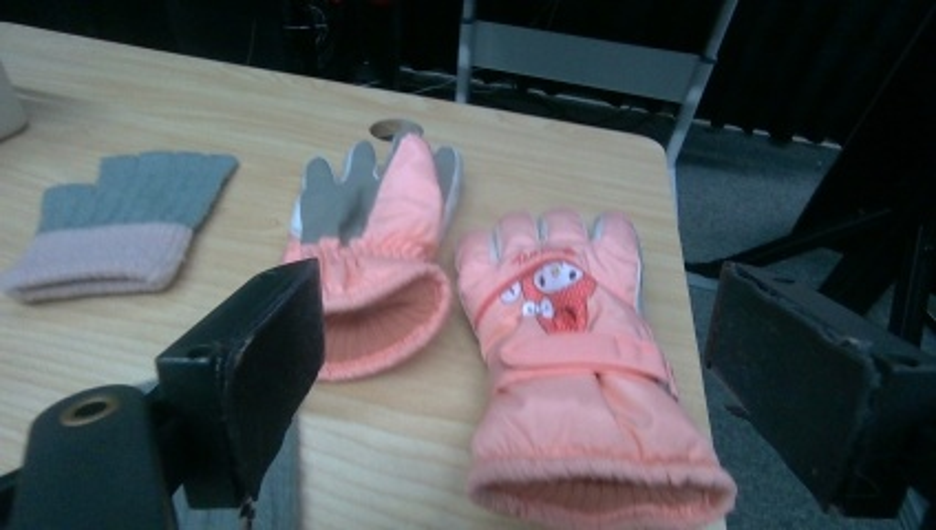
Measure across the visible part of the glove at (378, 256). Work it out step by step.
True span ≈ 7.7 cm
Edge pixels: (288, 249), (431, 261)
Apparent span = √((431 − 288)² + (261 − 249)²) = 144 px
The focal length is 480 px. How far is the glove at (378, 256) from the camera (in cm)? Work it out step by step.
Distance = focal length × true span ÷ apparent span = 480 × 7.7 ÷ 144 = 25.7 cm
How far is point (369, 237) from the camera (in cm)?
26.0
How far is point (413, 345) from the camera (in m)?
0.228
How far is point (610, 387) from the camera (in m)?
0.181
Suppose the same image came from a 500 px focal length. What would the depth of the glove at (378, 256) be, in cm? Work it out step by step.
Distance = focal length × true span ÷ apparent span = 500 × 7.7 ÷ 144 = 26.7 cm
